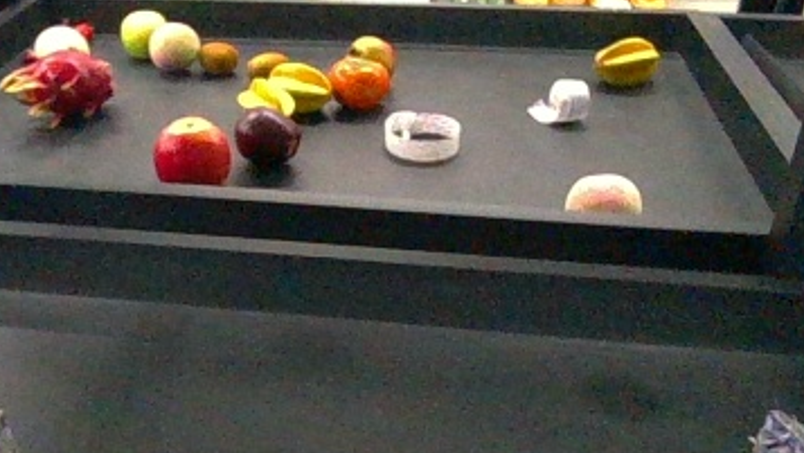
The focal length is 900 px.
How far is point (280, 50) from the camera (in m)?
1.515
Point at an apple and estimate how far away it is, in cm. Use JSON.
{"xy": [192, 147], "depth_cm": 107.1}
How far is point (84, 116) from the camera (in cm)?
129.2
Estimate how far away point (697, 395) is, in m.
0.753
